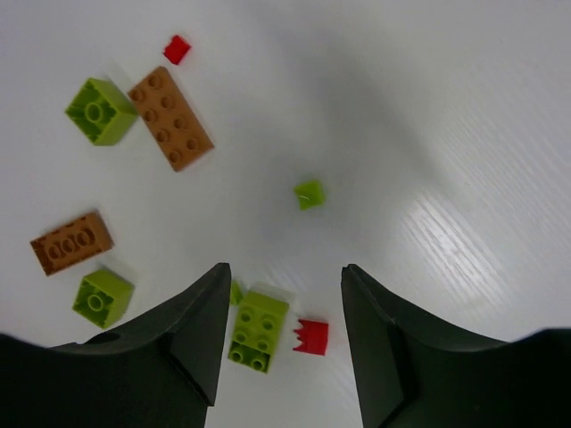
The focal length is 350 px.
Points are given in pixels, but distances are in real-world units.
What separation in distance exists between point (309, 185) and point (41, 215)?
0.742ft

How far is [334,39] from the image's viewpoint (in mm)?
208

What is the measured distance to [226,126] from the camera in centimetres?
23.4

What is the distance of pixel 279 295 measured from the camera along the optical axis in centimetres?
25.0

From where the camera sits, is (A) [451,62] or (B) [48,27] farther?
(B) [48,27]

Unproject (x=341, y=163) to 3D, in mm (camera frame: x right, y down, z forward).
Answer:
(31, -35, 222)

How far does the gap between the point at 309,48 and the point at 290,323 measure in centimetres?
18.3

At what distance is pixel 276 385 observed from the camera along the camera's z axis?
266mm

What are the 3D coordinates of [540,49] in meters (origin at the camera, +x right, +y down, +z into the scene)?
(0.132, -0.090, 0.185)

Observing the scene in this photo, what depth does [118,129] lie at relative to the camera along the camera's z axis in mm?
241

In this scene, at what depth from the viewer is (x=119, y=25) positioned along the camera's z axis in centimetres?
23.7

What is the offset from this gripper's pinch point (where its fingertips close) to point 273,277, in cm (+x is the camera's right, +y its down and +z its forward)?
(-1.0, 2.0, 9.9)

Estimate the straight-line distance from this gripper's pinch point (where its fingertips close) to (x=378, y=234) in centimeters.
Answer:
9.6

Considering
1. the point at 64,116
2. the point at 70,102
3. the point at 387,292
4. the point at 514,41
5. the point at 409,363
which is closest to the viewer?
the point at 409,363

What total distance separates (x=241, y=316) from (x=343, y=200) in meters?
0.10

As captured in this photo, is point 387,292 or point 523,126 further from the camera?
point 523,126

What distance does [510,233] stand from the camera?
207 mm

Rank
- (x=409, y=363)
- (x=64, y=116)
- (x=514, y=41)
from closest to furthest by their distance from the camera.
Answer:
1. (x=409, y=363)
2. (x=514, y=41)
3. (x=64, y=116)

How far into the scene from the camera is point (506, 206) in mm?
204

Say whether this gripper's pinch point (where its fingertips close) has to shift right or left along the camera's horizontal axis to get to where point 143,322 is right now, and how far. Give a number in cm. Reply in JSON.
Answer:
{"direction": "left", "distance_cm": 3.3}

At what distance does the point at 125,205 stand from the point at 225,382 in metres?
0.16

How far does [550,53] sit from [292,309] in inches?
8.48

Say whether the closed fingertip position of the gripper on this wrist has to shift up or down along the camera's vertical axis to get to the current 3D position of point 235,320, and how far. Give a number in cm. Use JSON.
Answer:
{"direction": "down", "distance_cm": 5.4}

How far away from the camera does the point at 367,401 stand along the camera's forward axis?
3.96 inches

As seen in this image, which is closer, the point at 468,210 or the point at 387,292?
the point at 387,292

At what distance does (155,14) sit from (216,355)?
0.22m

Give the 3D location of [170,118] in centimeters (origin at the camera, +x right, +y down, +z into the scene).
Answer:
(-8.0, -6.7, 23.2)
